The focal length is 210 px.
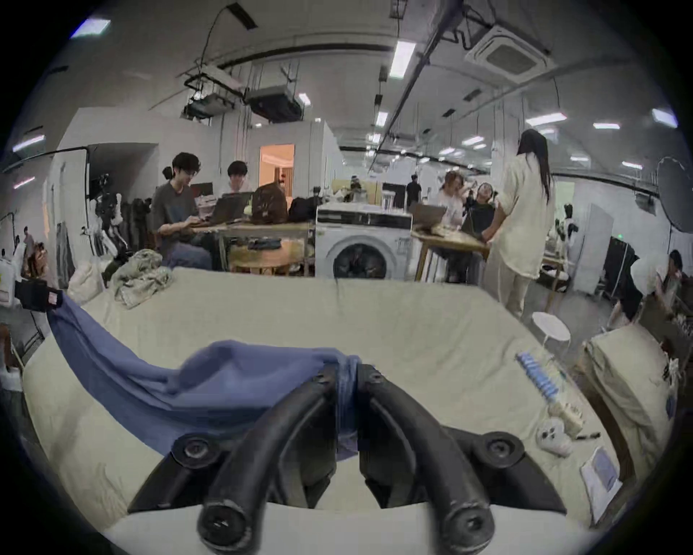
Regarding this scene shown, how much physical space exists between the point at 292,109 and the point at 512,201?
226.43 inches

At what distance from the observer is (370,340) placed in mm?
543

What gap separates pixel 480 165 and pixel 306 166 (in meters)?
6.078

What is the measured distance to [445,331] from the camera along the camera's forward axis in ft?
1.901

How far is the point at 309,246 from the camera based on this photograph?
1.539 m

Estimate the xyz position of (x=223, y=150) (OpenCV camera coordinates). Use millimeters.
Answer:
(-3454, -3593, 4390)

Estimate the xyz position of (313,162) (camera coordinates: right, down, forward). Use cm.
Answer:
(-95.4, -334.6, 530.5)

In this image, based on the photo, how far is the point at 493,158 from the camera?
4.537 metres

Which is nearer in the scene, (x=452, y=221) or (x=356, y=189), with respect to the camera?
(x=452, y=221)

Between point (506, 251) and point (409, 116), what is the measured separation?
778.1 centimetres

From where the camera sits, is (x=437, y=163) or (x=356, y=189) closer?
(x=356, y=189)

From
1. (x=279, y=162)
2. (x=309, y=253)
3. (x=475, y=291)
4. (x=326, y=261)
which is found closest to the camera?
(x=475, y=291)

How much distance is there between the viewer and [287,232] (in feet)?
4.204

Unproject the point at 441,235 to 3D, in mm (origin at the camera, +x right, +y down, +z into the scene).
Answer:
(618, -277, 1229)

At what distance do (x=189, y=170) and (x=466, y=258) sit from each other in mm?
2553

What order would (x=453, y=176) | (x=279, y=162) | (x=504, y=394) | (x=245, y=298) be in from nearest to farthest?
(x=504, y=394) < (x=245, y=298) < (x=453, y=176) < (x=279, y=162)

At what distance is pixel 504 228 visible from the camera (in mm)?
929

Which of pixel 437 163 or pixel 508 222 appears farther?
pixel 437 163

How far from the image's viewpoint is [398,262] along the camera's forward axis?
1.277 m

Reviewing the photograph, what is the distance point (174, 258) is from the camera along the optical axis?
1166 mm

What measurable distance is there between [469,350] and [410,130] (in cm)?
825.9

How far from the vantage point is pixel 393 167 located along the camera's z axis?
6752mm

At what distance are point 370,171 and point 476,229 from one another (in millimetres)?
6398
